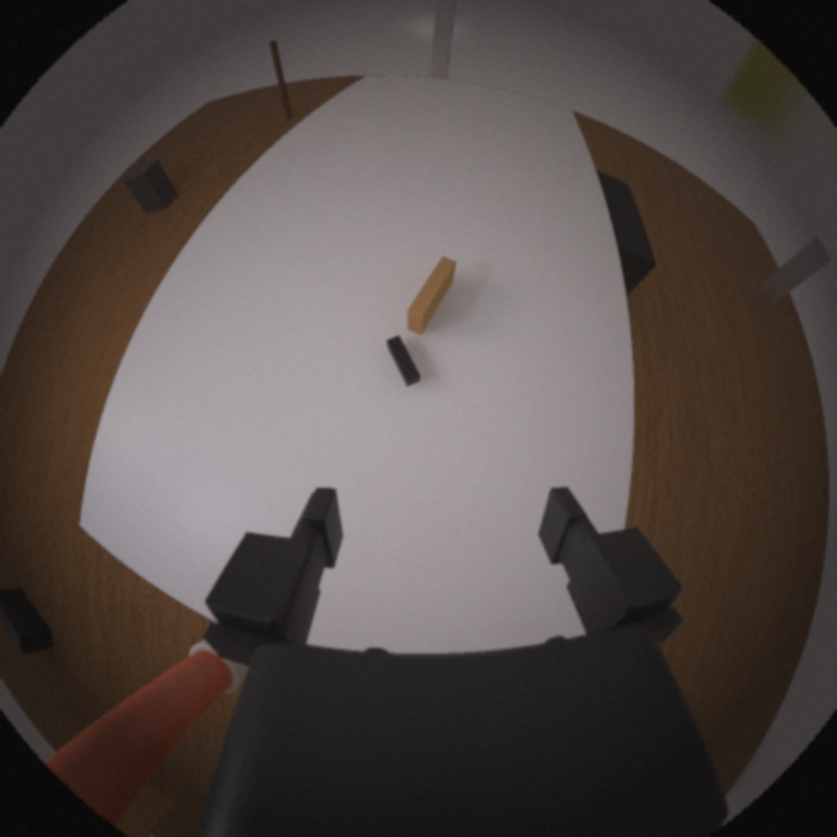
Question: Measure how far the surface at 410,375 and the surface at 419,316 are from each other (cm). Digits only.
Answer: 8.1

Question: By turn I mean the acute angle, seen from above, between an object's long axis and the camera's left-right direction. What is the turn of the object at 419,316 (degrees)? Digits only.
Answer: 64

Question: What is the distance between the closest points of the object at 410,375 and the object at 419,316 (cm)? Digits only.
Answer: 2.4

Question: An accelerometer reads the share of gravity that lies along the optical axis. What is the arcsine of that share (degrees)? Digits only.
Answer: 75

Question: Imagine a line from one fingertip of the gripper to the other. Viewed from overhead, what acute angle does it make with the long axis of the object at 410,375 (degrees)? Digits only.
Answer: 64

